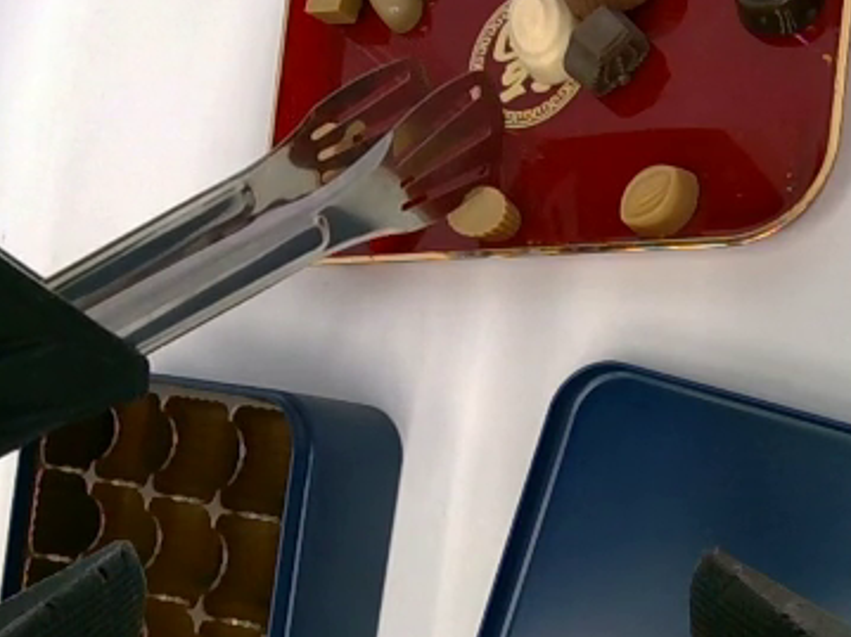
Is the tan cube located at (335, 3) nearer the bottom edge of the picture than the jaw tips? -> No.
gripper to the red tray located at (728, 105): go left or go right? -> Right.
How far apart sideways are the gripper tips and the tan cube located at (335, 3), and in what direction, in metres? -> Left: 0.039m.
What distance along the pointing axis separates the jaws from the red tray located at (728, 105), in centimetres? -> Roughly 20.3cm.
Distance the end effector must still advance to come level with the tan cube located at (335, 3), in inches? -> Roughly 12.4in.
